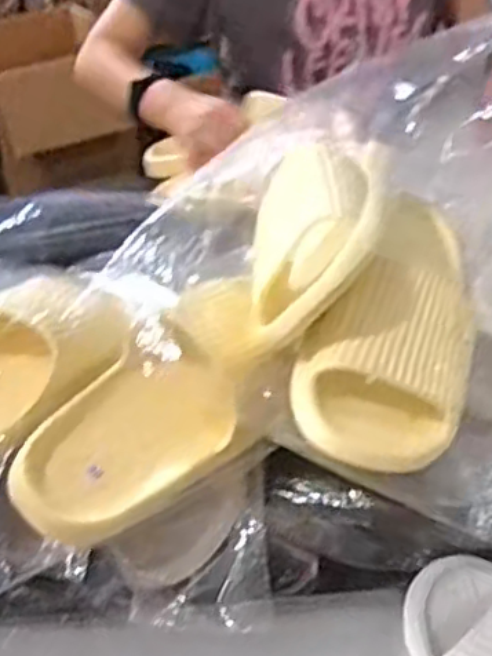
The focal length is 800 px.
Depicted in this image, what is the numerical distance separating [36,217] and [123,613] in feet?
1.063

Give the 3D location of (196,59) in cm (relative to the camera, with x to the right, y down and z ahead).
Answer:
(-7.7, -38.3, 123.4)

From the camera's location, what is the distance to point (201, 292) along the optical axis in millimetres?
526

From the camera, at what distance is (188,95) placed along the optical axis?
3.374 feet

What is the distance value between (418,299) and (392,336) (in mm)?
31

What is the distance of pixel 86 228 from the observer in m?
0.640

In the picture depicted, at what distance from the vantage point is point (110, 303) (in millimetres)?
521

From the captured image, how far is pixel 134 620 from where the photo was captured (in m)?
0.479

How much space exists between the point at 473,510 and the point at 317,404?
0.105 metres

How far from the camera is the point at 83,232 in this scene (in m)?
0.640

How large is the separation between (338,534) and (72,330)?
0.227 metres

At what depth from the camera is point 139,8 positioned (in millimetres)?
1158

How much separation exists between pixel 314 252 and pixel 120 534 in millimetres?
208

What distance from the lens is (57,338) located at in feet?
1.665

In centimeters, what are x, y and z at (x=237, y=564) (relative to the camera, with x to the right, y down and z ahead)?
(-0.5, 14.4, 47.4)

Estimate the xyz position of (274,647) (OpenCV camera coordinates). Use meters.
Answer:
(0.018, 0.198, 0.480)

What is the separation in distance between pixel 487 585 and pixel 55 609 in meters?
0.279

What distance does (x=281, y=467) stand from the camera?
0.531 metres
